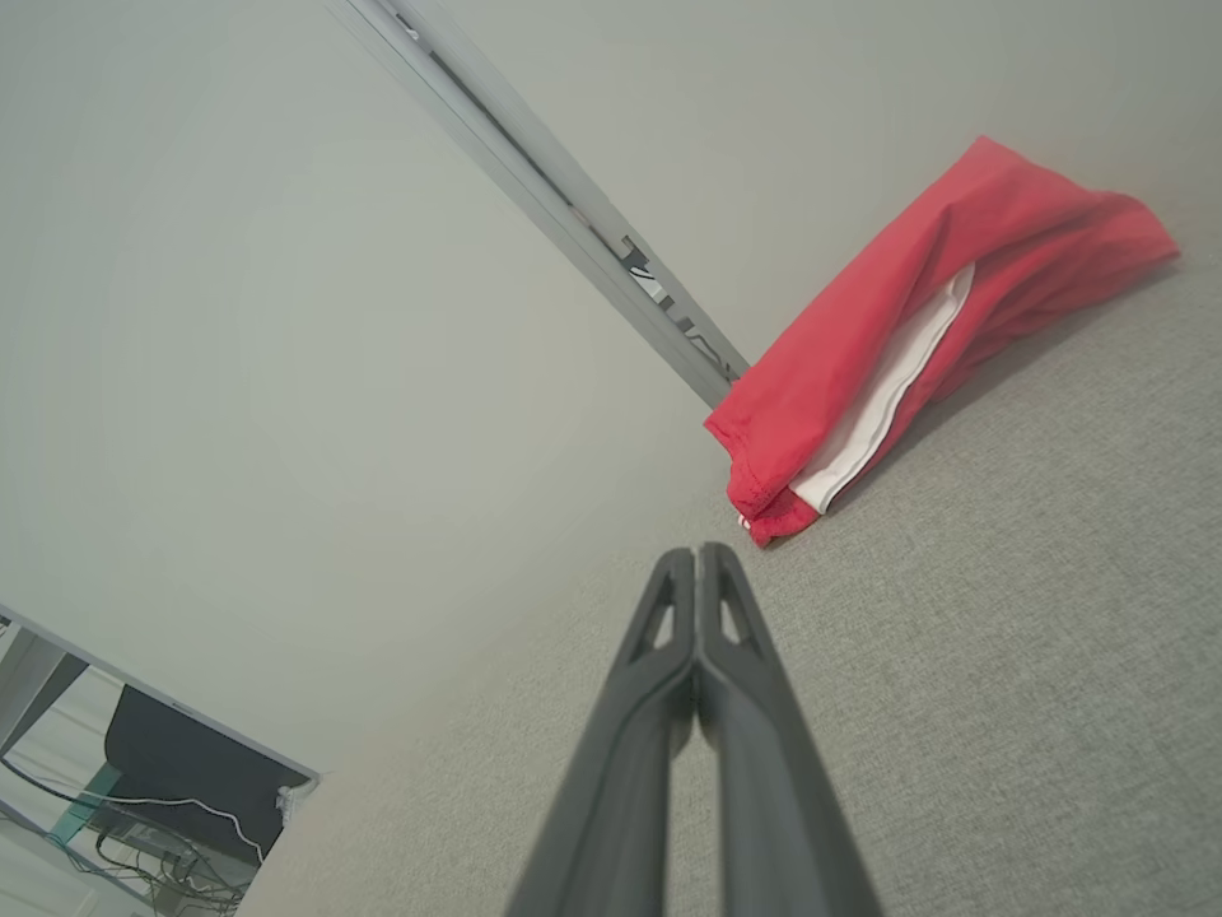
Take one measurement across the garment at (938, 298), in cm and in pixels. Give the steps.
True size: about 21.6 cm
Endpoints: (729, 452), (1086, 190)
Size in pixels = sqrt((1086 - 729)^2 + (452 - 190)^2) = 443 px
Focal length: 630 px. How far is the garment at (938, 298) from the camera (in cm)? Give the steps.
Depth = focal length * true size / size in pixels = 630 * 21.6 / 443 = 30.7 cm
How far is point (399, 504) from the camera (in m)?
0.817
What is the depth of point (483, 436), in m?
0.767
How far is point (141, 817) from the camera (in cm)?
125.4
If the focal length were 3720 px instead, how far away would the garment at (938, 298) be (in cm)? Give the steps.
Depth = focal length * true size / size in pixels = 3720 * 21.6 / 443 = 181.4 cm
